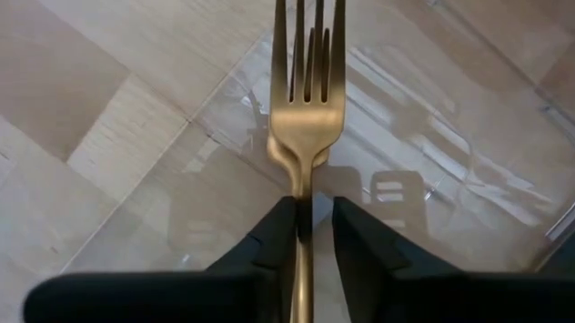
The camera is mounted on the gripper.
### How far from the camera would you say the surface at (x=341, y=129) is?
4.2 inches.

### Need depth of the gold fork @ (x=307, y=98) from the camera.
4.3 inches.

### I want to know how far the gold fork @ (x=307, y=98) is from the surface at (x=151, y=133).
2.6 inches.

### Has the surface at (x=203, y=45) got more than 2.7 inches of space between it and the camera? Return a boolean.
True

